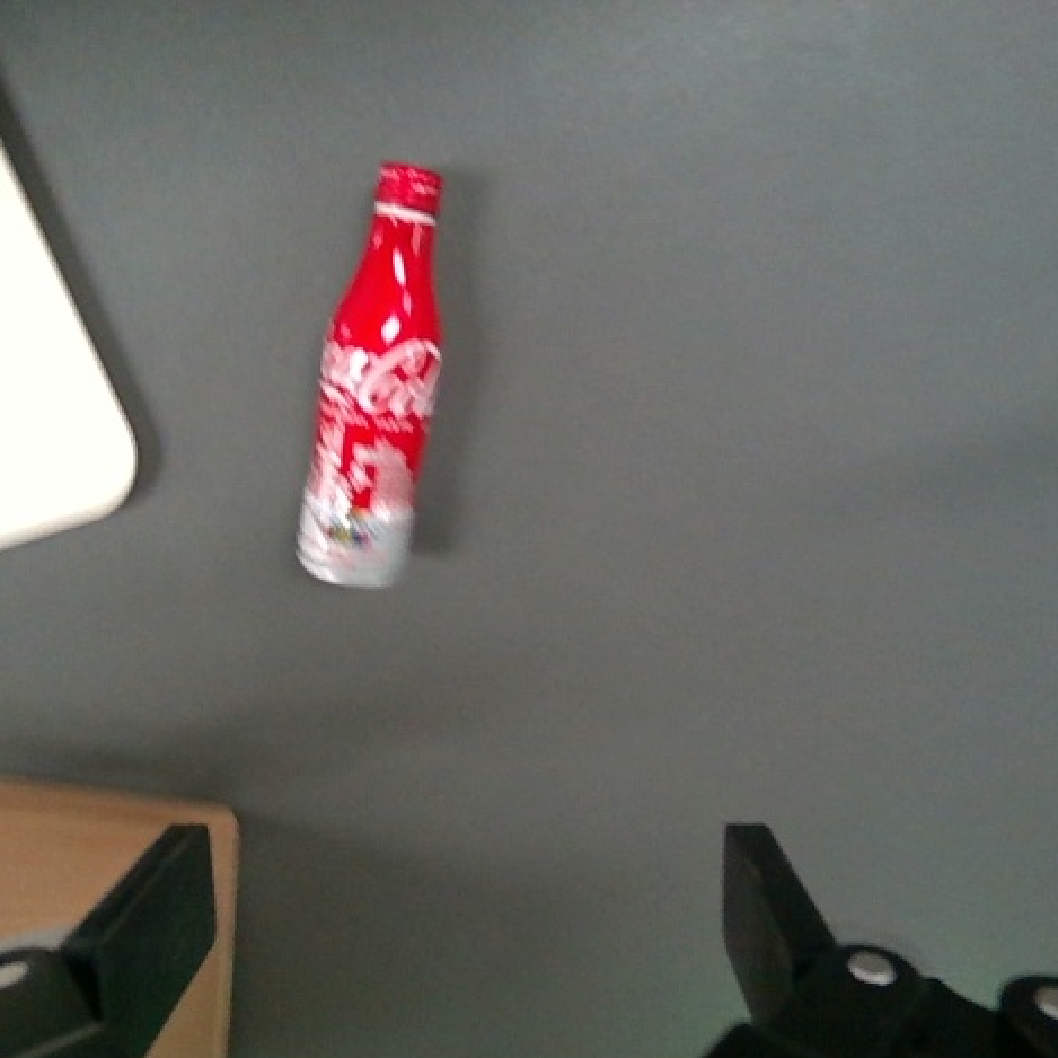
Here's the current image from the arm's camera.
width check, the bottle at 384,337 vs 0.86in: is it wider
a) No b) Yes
b)
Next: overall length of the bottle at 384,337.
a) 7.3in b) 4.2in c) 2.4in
a)
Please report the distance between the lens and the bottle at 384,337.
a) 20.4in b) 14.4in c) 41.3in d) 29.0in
b)
